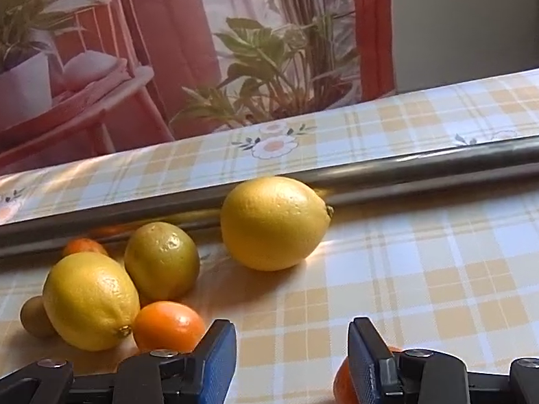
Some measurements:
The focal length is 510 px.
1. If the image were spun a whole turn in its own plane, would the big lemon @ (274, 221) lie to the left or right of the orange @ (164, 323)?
Right.
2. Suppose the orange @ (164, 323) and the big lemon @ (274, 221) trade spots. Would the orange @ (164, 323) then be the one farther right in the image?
Yes.
